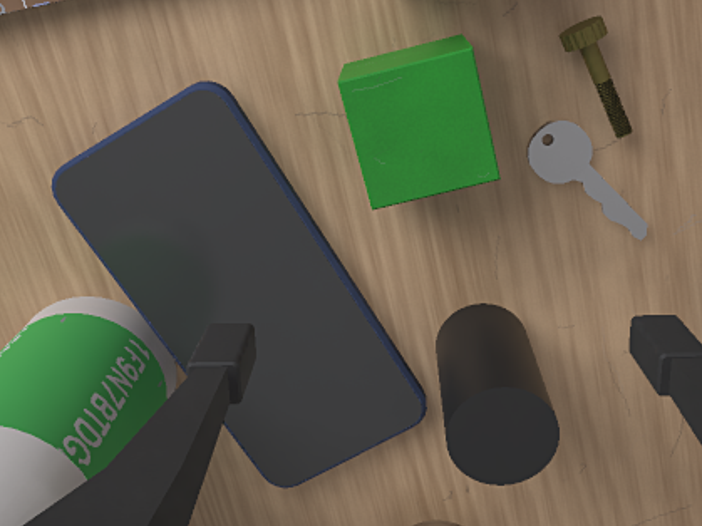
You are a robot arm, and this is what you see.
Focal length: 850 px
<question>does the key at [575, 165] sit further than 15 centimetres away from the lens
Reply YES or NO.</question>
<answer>YES</answer>
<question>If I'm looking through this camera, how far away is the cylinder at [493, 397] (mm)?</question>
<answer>It's about 250 millimetres away.</answer>
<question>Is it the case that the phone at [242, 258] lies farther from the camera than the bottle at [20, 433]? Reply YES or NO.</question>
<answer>YES</answer>
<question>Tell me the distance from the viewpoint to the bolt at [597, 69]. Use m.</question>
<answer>Somewhere near 0.266 metres.</answer>
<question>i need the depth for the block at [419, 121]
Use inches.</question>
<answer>9.6 inches or so.</answer>
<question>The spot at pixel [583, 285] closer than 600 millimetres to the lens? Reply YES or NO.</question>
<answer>YES</answer>
